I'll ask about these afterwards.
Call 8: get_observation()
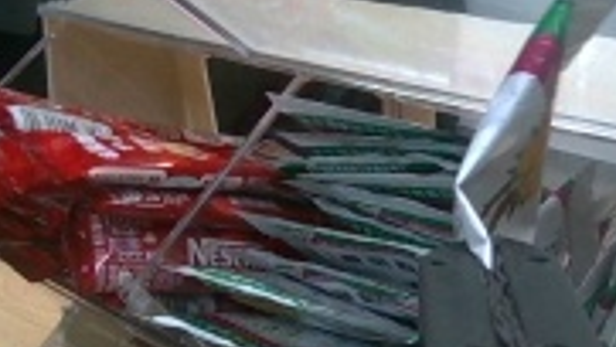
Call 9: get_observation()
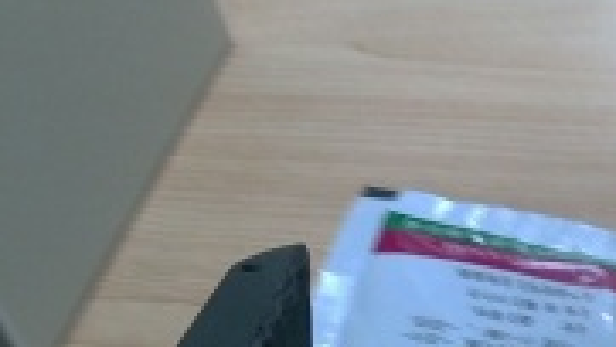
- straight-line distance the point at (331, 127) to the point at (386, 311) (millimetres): 73
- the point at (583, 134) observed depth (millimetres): 185
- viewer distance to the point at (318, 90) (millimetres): 228
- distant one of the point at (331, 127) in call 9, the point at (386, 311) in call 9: point at (331, 127) in call 9
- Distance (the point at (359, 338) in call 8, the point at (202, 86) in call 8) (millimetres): 209
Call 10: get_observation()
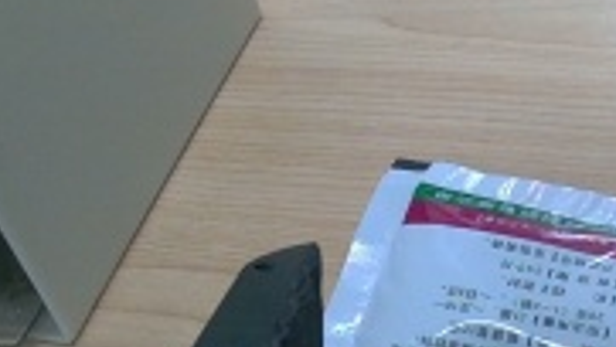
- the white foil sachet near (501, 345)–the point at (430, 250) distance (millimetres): 28
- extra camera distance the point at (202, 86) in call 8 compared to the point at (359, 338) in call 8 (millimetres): 182
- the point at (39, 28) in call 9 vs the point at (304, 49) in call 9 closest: point at (39, 28) in call 9
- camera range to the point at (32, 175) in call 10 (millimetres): 172
